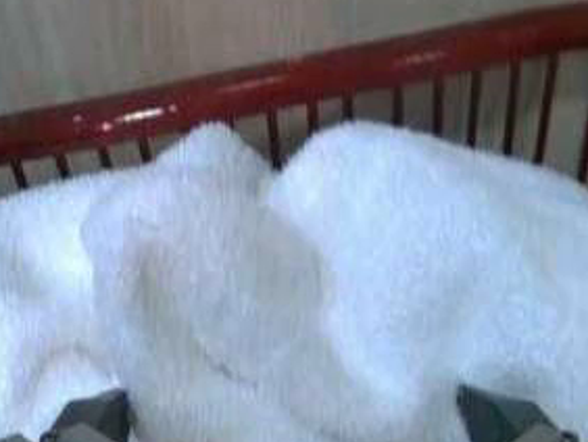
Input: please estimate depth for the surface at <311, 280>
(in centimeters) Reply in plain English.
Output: The camera sees the surface at <311, 280> at a depth of 24.0 cm.
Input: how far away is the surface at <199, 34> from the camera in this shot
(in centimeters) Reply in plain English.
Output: From the lens, the surface at <199, 34> is about 29.2 cm away.
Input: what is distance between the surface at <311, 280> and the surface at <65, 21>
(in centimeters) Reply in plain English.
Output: The 3D distance between the surface at <311, 280> and the surface at <65, 21> comes to 14.1 cm.
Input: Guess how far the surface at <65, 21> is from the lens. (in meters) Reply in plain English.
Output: From where the picture was taken, the surface at <65, 21> is about 0.287 m away.
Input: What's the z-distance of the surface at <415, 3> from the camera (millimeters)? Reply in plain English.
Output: The surface at <415, 3> sits 284 mm from the camera.
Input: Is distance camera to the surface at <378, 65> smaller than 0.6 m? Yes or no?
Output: yes
